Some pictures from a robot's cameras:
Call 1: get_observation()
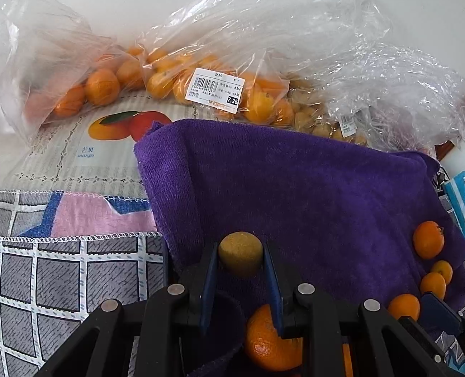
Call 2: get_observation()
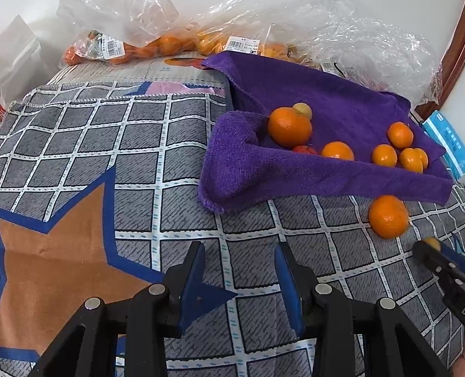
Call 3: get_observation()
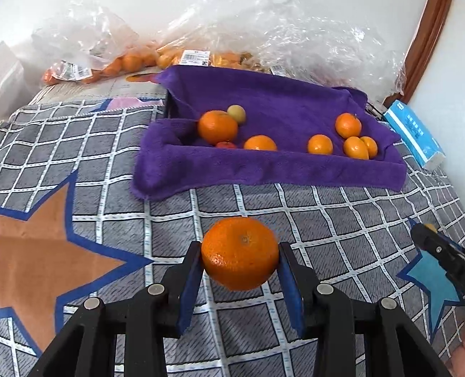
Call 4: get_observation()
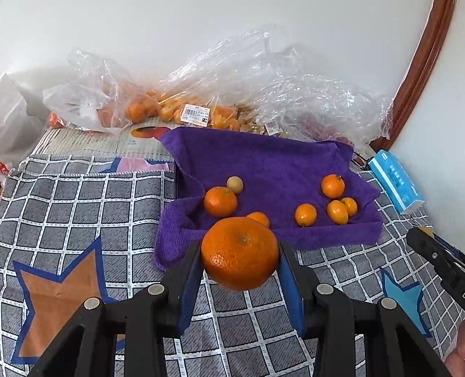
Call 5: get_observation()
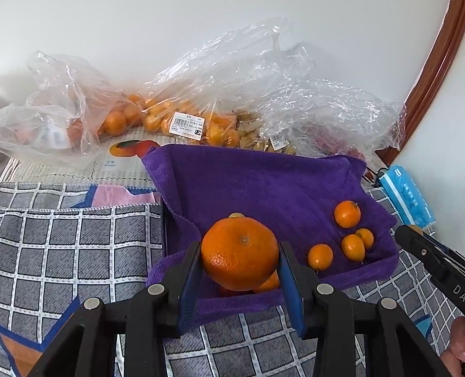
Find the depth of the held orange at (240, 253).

9.9 centimetres.

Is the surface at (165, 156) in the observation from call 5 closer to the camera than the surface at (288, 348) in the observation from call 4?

No.

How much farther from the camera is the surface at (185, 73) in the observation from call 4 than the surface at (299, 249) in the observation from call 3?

20.3 centimetres.

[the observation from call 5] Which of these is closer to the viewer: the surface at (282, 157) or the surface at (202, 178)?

The surface at (202, 178).

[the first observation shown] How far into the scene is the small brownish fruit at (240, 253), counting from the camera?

10.6 centimetres.

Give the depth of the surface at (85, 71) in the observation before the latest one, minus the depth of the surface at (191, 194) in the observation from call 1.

10.2 centimetres.

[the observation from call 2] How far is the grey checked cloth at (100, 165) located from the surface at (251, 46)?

29.5 centimetres.

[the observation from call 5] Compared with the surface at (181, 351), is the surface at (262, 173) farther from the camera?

Yes.

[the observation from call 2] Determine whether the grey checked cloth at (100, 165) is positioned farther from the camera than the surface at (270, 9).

No.

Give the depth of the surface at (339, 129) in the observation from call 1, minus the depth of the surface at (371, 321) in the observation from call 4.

16.2 centimetres.

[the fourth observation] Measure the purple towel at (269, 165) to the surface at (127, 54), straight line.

38.2 centimetres.

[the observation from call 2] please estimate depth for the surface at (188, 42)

31.7 centimetres.

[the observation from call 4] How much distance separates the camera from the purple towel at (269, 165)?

38.5 centimetres.

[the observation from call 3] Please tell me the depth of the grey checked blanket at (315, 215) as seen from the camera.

20.3 centimetres.

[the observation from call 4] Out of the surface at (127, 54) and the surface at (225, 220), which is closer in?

The surface at (225, 220).

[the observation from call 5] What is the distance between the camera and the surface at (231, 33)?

26.3 centimetres.

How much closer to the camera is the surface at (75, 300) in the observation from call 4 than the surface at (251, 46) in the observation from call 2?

14.7 centimetres.

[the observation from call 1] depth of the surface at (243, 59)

19.0 centimetres.

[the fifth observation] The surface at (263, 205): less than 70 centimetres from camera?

Yes.

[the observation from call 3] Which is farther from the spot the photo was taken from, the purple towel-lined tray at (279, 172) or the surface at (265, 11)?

The surface at (265, 11).

